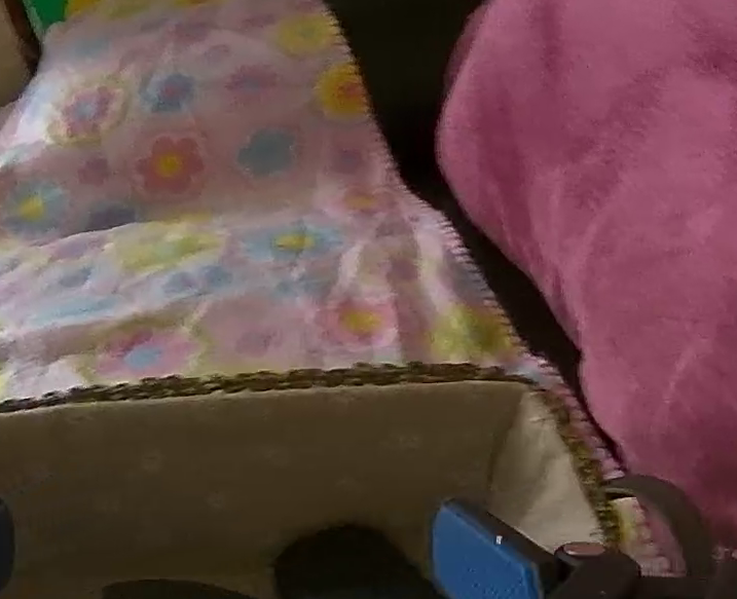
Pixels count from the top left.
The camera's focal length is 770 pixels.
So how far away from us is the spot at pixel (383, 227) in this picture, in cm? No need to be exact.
It's about 55 centimeters away.
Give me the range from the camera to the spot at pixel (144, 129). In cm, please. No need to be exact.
Approximately 60 centimeters.
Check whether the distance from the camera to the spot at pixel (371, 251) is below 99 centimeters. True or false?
true
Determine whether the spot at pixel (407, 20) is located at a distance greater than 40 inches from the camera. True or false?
false
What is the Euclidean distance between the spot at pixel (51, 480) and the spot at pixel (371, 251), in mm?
289 millimeters or so.
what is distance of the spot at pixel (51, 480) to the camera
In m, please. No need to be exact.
Roughly 0.27 meters.
